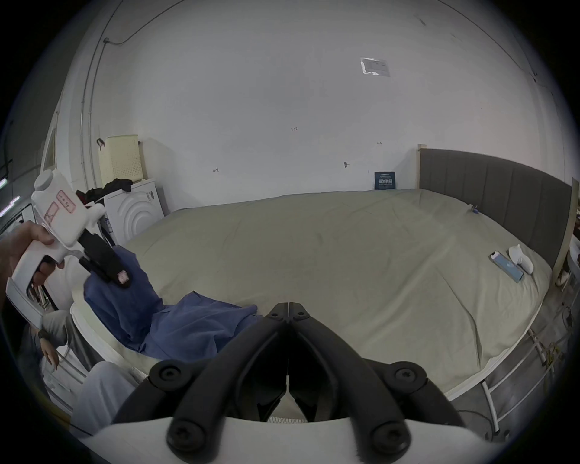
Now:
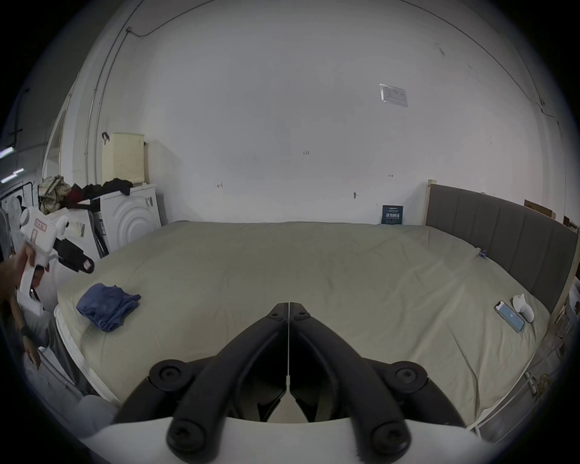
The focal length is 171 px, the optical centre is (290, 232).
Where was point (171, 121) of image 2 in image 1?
[161, 117]
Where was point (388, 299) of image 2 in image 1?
[375, 247]
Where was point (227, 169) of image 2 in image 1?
[220, 154]
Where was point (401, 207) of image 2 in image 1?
[393, 173]
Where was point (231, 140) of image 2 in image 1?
[221, 126]
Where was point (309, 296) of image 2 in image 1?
[300, 249]
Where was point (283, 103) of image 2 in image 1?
[266, 85]
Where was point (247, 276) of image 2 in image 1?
[244, 240]
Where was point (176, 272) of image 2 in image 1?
[181, 247]
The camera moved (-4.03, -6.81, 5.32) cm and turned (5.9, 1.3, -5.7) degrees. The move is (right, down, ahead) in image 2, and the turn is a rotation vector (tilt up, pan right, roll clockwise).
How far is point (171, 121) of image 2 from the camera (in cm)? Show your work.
Same point in image 1: (161, 117)
Lens distortion: too large to triangulate
Estimated depth: about 105.1 cm
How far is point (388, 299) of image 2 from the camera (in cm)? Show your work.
Same point in image 1: (375, 247)
Lens distortion: too large to triangulate
Estimated depth: about 38.9 cm
